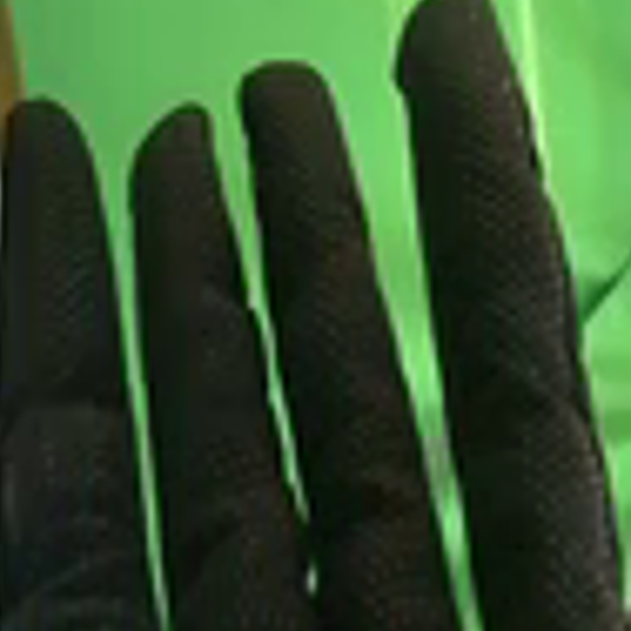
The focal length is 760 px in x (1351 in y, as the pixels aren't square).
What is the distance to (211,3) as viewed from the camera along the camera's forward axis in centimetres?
129.7

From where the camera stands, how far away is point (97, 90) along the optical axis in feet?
4.35

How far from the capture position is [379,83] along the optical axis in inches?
51.26

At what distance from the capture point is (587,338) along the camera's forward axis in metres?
1.36

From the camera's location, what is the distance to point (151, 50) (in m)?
1.31

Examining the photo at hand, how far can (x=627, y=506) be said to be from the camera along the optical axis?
1387 millimetres
